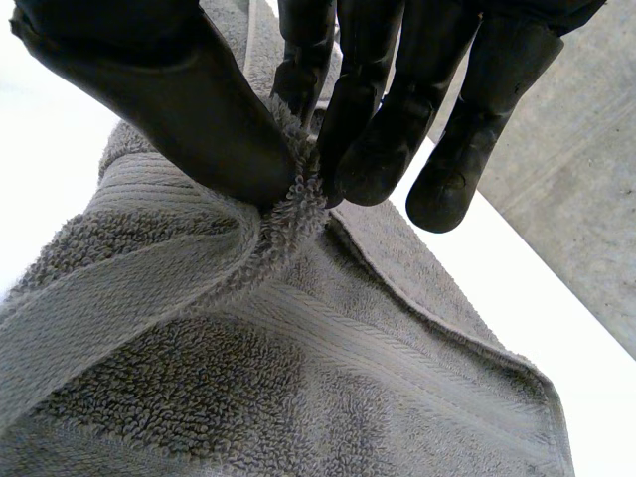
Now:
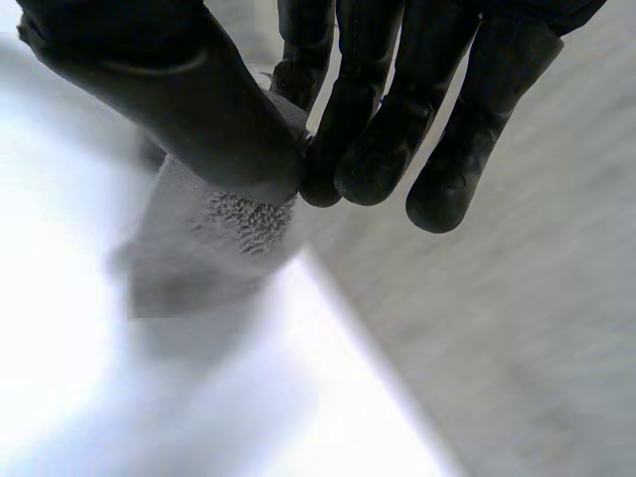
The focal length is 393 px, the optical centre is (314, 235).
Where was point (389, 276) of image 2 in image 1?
[613, 227]
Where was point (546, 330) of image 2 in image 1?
out of view
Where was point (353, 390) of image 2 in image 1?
[593, 336]
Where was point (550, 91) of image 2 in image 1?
out of view
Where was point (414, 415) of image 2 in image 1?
out of view
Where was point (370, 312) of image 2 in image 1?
[588, 265]
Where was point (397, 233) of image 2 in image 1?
[625, 182]
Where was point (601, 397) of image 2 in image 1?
out of view
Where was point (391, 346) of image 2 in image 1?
[617, 298]
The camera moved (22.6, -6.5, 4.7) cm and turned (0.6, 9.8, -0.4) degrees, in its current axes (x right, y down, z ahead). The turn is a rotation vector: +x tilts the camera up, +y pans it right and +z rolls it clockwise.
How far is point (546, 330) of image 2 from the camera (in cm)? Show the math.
Match in image 1: out of view, so can't triangulate
Estimated depth ≈ 48.0 cm
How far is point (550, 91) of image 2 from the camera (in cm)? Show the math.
Match in image 1: out of view, so can't triangulate
Estimated depth ≈ 48.4 cm
